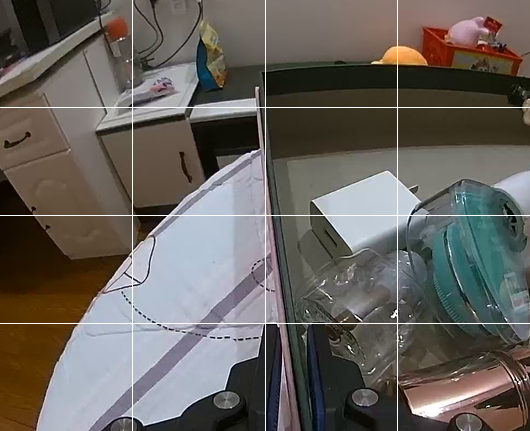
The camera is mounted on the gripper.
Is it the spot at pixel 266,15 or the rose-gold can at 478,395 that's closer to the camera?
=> The rose-gold can at 478,395.
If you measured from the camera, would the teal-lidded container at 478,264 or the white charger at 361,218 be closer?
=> The teal-lidded container.
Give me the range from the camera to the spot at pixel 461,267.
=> 10.5 centimeters.
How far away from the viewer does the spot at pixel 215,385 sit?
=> 12.9 centimeters.
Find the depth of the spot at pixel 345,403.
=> 7.0 centimeters.
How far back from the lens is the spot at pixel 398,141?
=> 22.5 centimeters.
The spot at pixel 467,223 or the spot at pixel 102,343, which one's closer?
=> The spot at pixel 467,223.
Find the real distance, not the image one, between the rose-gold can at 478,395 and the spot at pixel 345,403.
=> 4.4 centimeters.
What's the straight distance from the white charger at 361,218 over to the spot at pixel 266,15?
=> 111.0 centimeters.
